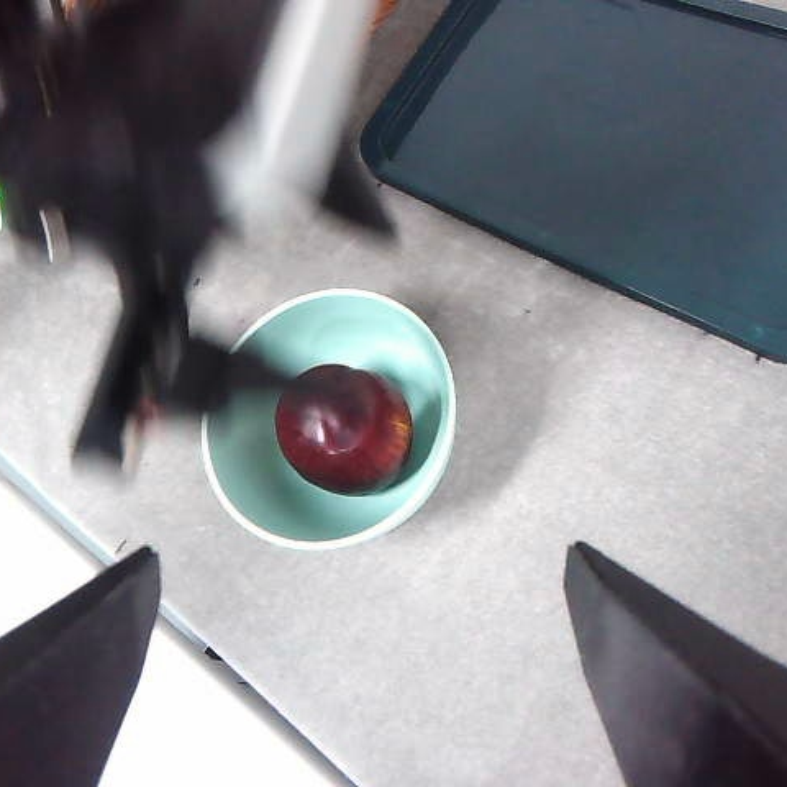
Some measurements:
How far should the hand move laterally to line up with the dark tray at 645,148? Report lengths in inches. Right: 5.5 inches.
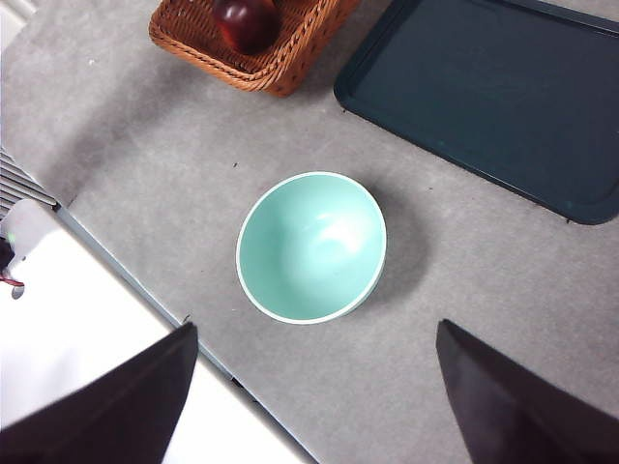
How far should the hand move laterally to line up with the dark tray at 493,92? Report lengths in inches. Right: 5.9 inches.
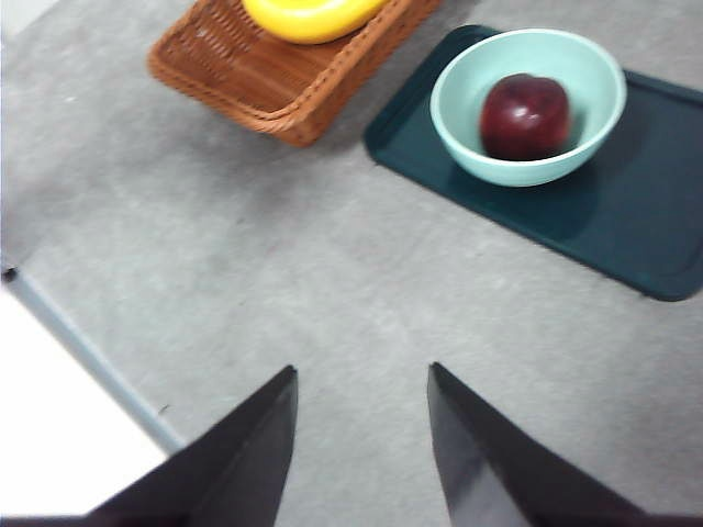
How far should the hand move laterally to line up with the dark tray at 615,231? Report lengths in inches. Right: 6.6 inches.
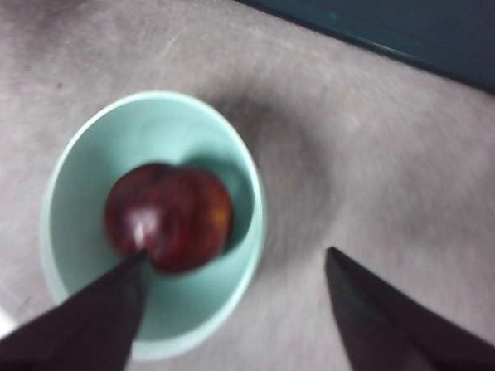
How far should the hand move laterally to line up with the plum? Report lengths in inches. Left: 1.3 inches.
